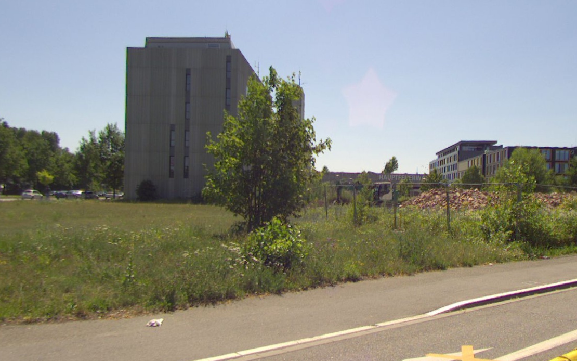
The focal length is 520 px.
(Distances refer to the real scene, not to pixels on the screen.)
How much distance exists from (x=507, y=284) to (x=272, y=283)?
4173 mm

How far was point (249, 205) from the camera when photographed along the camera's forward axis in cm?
1674

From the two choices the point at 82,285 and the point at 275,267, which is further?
the point at 275,267

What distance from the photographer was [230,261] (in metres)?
8.39

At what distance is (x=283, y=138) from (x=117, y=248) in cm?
771

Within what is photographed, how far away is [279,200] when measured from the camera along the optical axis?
51.4 feet

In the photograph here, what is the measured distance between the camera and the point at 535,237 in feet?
46.3

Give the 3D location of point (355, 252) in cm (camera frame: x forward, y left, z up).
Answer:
(1087, -143, -148)

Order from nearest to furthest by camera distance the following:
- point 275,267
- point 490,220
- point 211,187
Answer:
1. point 275,267
2. point 490,220
3. point 211,187

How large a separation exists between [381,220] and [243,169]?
718 cm

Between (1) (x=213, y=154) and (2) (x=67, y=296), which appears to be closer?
(2) (x=67, y=296)

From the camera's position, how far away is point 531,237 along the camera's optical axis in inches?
560

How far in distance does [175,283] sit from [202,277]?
894 millimetres

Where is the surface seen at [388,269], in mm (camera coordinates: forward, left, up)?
(9918, -1965, -1664)

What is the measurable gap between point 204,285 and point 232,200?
7.90 m

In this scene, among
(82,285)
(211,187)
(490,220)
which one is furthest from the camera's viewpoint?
(211,187)

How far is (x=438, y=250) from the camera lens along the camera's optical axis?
11650 mm

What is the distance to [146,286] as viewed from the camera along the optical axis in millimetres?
7576

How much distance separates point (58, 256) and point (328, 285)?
5.49 meters

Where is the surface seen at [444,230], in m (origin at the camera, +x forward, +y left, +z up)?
(17.51, -5.44, -1.65)

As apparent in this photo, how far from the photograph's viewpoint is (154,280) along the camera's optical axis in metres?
7.98

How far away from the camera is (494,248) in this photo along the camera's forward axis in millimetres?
12305

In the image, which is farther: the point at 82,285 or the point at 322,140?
the point at 322,140
